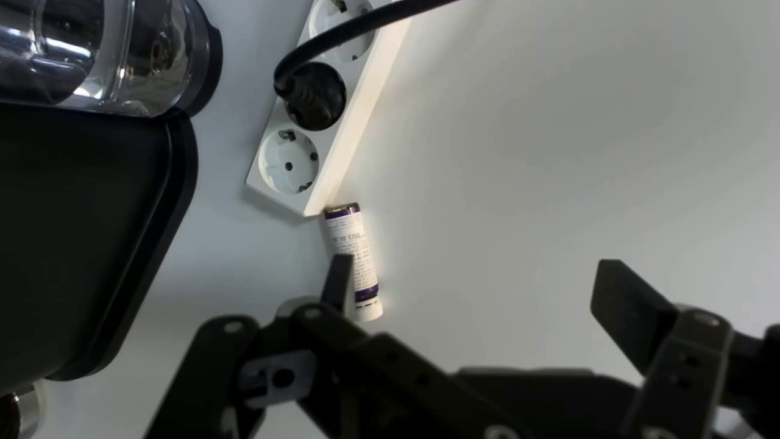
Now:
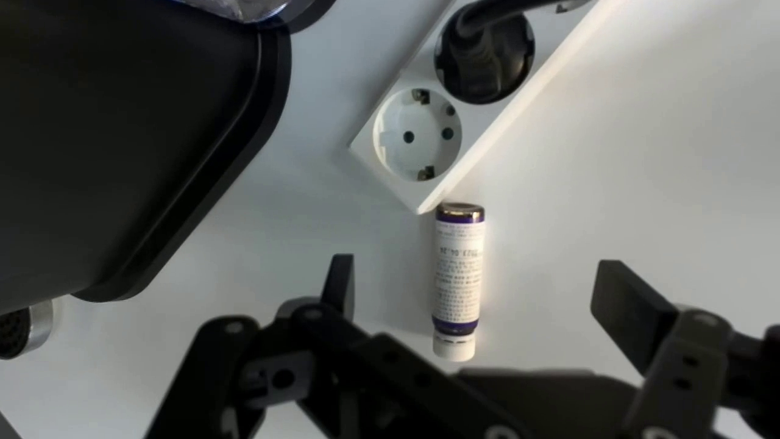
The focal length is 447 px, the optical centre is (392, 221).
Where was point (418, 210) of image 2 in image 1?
[305, 212]
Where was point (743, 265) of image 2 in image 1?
[531, 191]
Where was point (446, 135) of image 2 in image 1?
[313, 158]
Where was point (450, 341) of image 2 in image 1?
[360, 306]
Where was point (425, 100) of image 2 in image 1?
[292, 137]
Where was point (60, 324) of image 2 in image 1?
[46, 412]
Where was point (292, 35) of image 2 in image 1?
[191, 118]
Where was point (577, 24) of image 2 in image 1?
[366, 60]
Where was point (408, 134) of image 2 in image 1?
[288, 164]
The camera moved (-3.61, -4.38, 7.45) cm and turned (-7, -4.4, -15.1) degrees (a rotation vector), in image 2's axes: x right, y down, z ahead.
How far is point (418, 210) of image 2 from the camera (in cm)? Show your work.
In image 1: (305, 212)
Lens distortion: small
Without the rotation = (305, 212) rotated by (7, 4.4, 15.1) degrees = (351, 140)
Disparity in y = 140 - 210 = -70 px
Pixels from centre = 140 - 221 = -81 px
Depth = (focal length × move down - pixels from centre × move ahead) / disparity = (447 × (-4.38) - (-81) × 7.45) / (-70) = (-1957.86 - (-603.45)) / (-70) = -1354.41 / (-70) = 19.3 cm
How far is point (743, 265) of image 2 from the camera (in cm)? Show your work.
In image 1: (531, 191)
Lens distortion: small
Without the rotation = (531, 191) rotated by (7, 4.4, 15.1) degrees = (582, 178)
Disparity in x = 582 - 743 = -161 px
Pixels from centre = 582 - 392 = 190 px
Depth = (focal length × move right - pixels from centre × move ahead) / disparity = (447 × (-3.61) - 190 × 7.45) / (-161) = (-1613.67 - 1415.5) / (-161) = -3029.17 / (-161) = 18.8 cm
